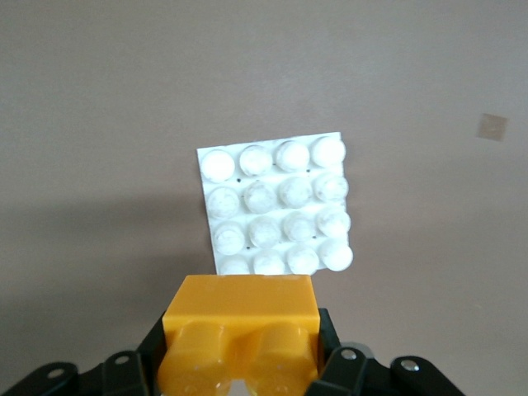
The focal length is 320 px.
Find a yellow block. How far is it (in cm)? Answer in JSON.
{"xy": [248, 327], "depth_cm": 12.5}
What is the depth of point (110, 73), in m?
0.256
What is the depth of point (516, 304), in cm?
35.7
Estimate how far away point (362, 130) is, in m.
0.295
